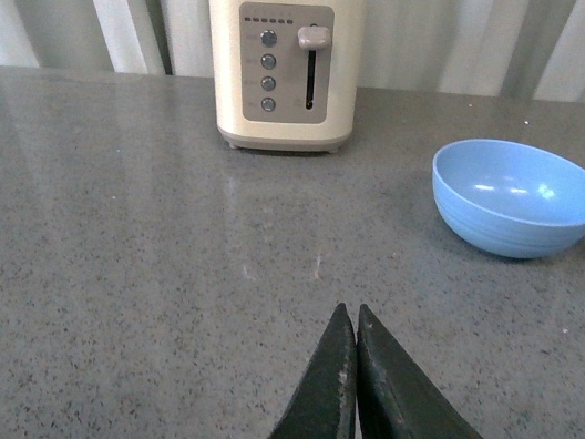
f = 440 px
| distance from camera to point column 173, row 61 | 70.0 centimeters |
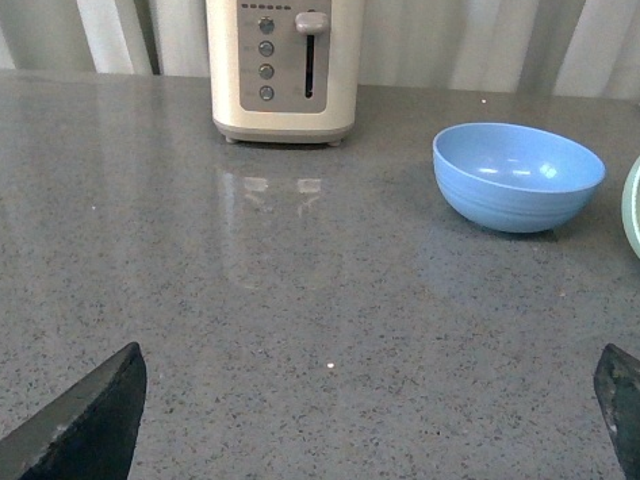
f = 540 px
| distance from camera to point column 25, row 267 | 37.1 centimeters |
